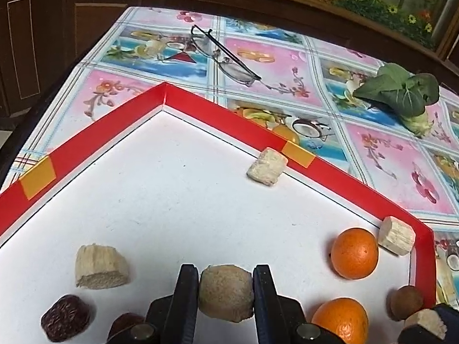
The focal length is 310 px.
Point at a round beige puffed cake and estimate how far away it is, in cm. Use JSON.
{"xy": [226, 295], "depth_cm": 10.7}
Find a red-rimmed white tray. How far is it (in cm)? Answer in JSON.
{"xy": [110, 118], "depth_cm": 18.9}
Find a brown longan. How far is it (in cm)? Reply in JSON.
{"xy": [406, 301], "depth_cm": 16.1}
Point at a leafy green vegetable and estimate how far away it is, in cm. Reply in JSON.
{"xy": [401, 93], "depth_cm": 34.0}
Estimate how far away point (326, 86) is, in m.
0.371
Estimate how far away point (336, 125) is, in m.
0.311
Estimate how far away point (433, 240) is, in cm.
19.1
